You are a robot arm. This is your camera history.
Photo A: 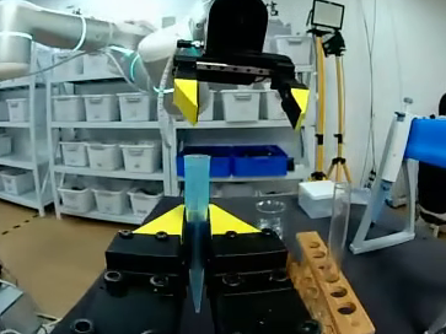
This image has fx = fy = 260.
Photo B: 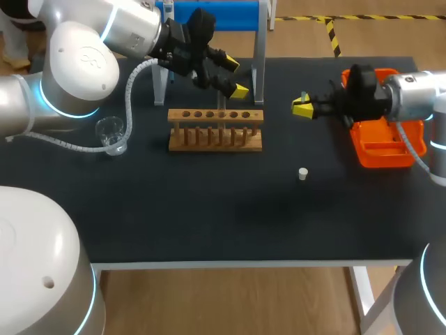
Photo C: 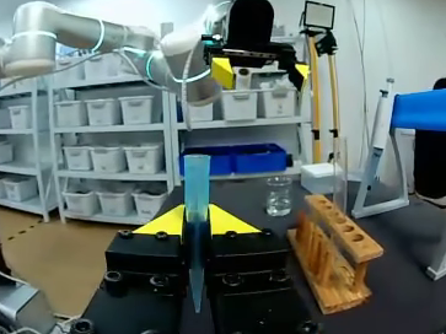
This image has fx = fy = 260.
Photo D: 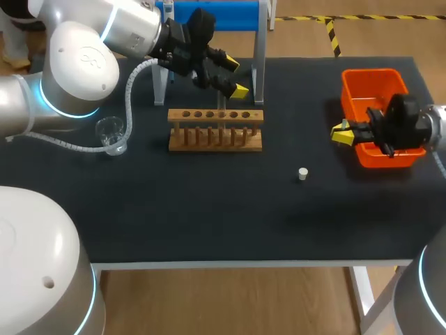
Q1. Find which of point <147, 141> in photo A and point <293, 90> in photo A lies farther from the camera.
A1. I'd go with point <147, 141> in photo A.

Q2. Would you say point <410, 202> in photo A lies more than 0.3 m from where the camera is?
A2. yes

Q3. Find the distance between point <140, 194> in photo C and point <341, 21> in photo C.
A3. 2.74 m

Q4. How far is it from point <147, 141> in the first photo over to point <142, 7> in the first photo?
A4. Roughly 1.45 m in a straight line.

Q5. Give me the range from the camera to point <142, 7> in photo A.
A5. Estimated at 2.23 m.

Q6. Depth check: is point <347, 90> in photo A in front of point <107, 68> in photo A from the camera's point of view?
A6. no

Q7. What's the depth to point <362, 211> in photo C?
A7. I'd say 0.53 m.

